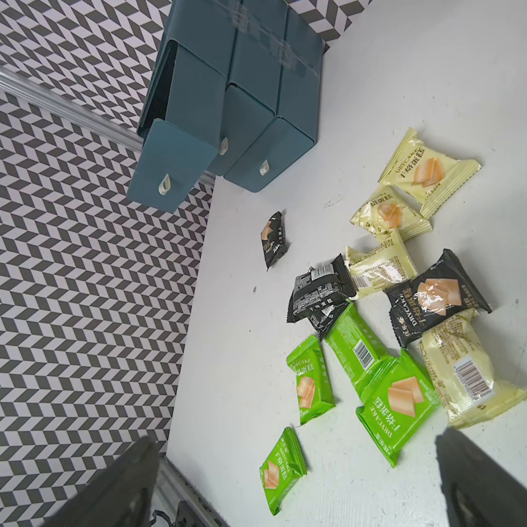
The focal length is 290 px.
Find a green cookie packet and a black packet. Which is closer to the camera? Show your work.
Green cookie packet: at (305, 361), depth ≈ 34.3 cm
Black packet: at (440, 293), depth ≈ 22.1 cm
Depths: 22.1 < 34.3
Closer to the camera: black packet
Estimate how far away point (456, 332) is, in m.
0.212
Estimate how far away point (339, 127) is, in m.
0.416
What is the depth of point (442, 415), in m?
0.225
